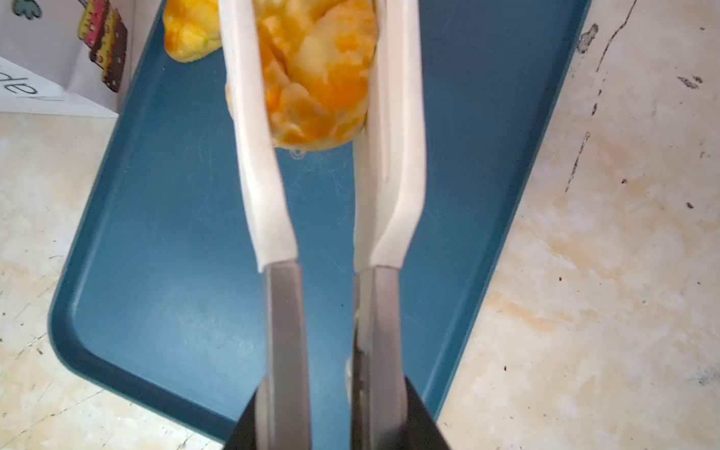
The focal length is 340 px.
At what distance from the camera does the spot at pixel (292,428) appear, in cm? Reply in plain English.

Its depth is about 6.5 centimeters.

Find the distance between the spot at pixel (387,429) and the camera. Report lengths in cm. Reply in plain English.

It's 7.1 centimeters away.

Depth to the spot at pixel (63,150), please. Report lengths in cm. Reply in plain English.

It's roughly 22.8 centimeters from the lens.

